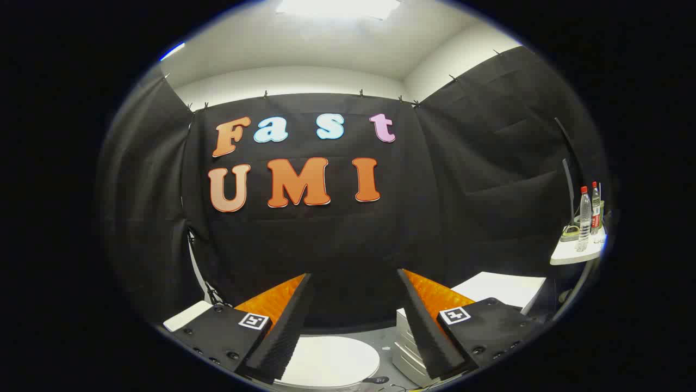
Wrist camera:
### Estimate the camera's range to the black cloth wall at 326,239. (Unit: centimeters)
112.8 cm

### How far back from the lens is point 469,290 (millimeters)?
507 mm

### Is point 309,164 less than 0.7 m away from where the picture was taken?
no

